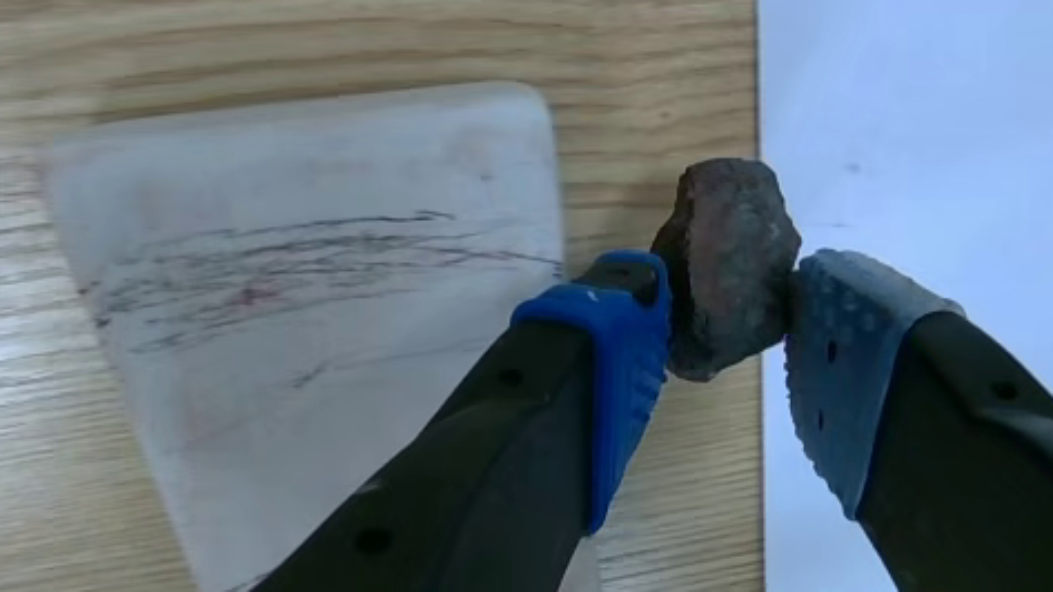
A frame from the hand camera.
the small reddish-brown mineral at (729, 261) span across: 2 centimetres
d(the whitish streak plate at (315, 332), the white paper at (1025, 130)): 11 centimetres
